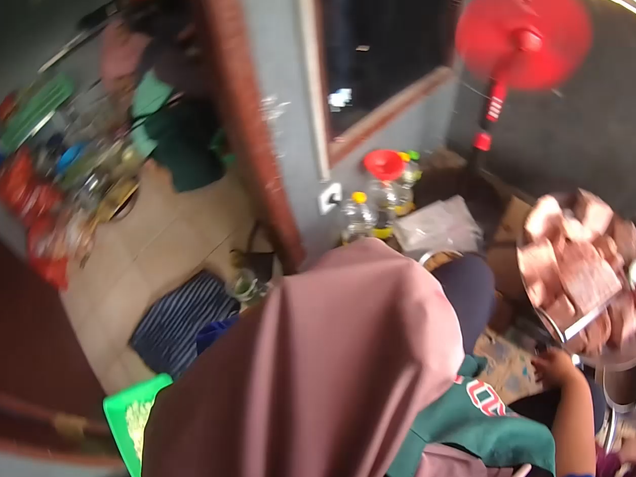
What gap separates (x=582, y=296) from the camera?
0.561 metres

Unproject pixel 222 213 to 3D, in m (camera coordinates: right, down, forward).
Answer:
(-0.381, -0.100, 1.197)

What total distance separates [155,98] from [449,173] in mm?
1240

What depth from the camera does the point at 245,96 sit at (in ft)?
1.604

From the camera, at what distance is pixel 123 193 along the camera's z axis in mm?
1259

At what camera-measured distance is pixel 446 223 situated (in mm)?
1092

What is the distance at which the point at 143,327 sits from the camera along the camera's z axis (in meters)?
0.956

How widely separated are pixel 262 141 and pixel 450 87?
850 mm

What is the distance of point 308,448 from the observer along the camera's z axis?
0.109 metres

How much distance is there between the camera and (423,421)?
0.199 m

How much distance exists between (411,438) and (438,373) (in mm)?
96

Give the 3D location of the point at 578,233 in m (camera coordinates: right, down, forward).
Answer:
(0.742, -0.023, 0.672)

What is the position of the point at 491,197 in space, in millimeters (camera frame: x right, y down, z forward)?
(716, -180, 1151)

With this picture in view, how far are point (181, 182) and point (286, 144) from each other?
2.651 feet

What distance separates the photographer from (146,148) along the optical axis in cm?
122.9

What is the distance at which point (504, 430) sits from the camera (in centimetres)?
20.3
